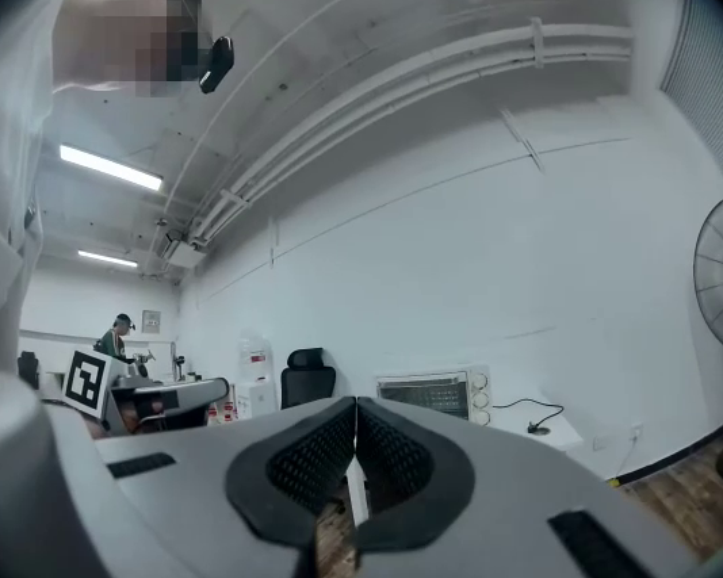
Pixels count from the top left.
[INFO] the chair at pixel (309, 374) distance from viewpoint (feet): 4.8
